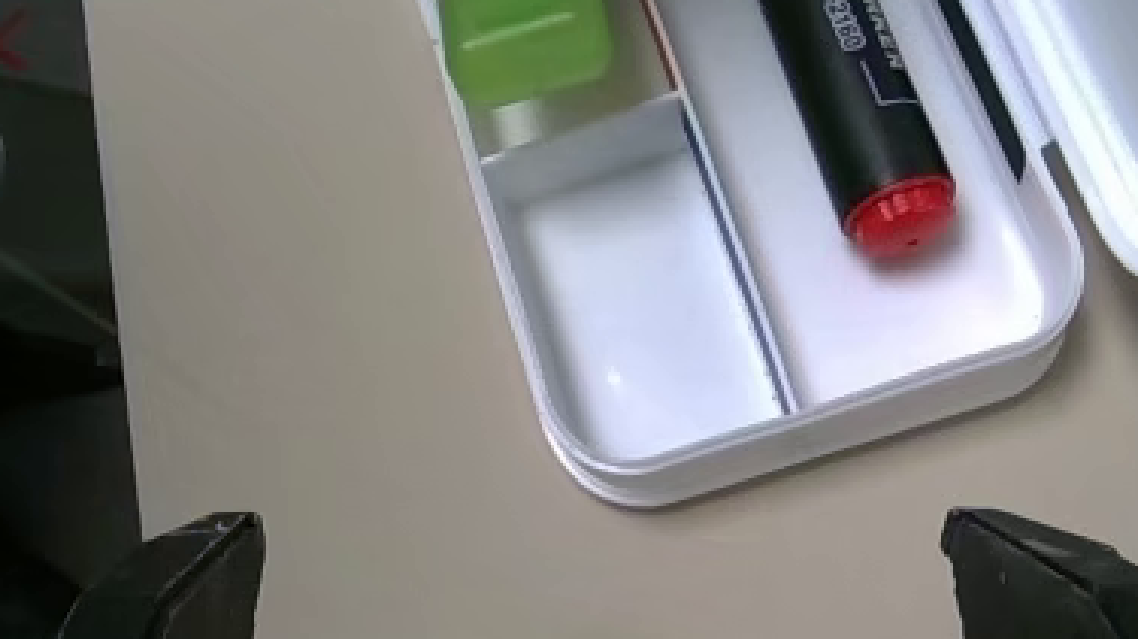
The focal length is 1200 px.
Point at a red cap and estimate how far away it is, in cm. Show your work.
Pixel: (909, 213)
Opposite edges: (863, 248), (951, 178)
Apparent size = sqrt((951 - 863)^2 + (248 - 178)^2) = 112 px
Actual size ≈ 1.6 cm
Distance from the camera = focal length * actual size / apparent size = 1200 * 1.6 / 112 = 17.1 cm
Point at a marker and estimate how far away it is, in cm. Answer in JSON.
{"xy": [876, 146], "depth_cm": 18.5}
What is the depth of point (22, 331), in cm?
44.5
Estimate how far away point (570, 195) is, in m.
0.21
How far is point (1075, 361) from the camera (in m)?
0.18
